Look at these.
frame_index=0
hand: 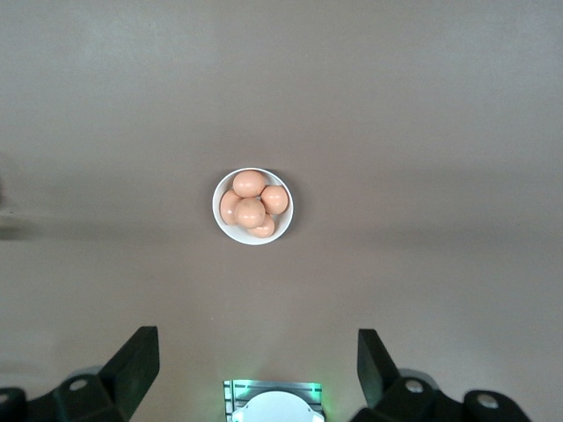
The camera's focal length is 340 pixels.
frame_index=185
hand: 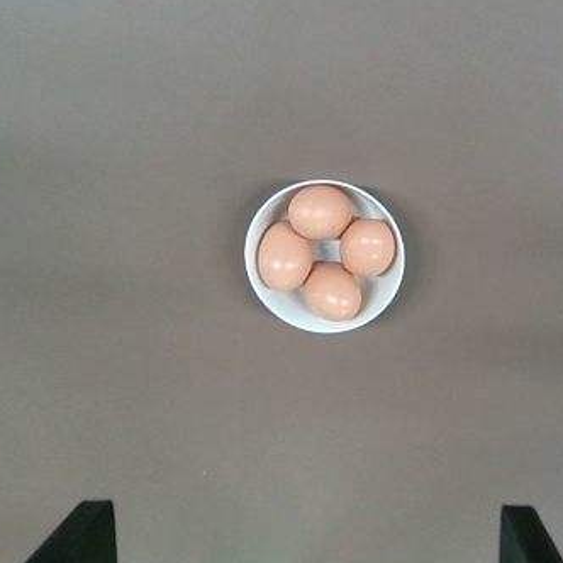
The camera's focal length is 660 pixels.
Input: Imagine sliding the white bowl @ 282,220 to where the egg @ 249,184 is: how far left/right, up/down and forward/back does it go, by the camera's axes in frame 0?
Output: left: 4.7 cm, up: 5.2 cm, back: 3.1 cm
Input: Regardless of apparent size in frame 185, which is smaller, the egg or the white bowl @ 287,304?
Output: the egg
